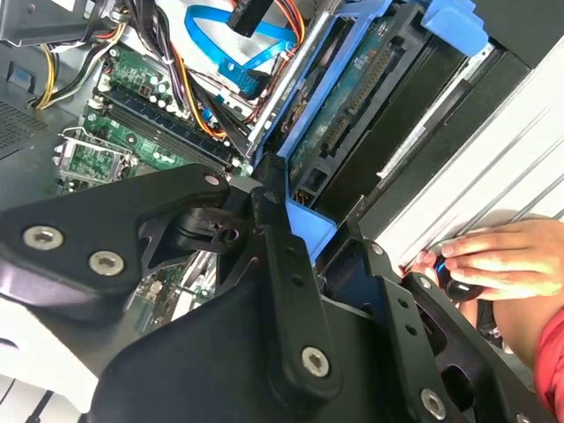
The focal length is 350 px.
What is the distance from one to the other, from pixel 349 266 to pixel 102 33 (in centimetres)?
29.9

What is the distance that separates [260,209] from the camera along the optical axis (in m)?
0.11

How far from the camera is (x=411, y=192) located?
215 mm

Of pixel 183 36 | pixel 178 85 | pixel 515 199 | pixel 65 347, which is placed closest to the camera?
pixel 65 347

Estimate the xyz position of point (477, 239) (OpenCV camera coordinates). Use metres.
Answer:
(0.226, 0.034, 0.399)

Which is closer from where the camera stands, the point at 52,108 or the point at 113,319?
the point at 113,319

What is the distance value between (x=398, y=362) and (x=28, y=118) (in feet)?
1.26

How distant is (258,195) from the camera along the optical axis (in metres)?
0.11

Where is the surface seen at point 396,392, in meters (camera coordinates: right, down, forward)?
(0.022, 0.035, 0.067)

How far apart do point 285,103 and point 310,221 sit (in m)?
0.11

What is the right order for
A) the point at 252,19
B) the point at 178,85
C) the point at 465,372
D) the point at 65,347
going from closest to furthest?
1. the point at 65,347
2. the point at 465,372
3. the point at 252,19
4. the point at 178,85

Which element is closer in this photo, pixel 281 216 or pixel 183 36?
pixel 281 216

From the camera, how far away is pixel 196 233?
0.10 meters

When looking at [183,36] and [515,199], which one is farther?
[515,199]

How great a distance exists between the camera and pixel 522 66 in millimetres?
177

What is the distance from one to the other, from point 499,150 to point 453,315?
34.9 cm

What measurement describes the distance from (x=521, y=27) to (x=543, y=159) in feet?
0.91

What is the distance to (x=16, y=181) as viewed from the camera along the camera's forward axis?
312 mm

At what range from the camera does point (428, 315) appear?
0.353ft

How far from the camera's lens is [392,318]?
0.274 ft

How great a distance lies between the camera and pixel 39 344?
60 mm

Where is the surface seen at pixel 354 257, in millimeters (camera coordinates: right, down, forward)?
(26, 17, 122)

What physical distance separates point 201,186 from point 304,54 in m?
0.14
